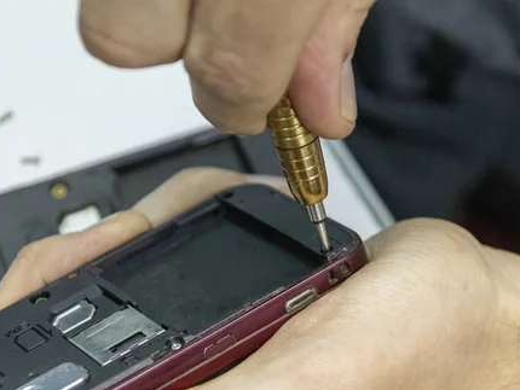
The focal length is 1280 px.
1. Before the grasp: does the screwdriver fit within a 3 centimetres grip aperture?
yes
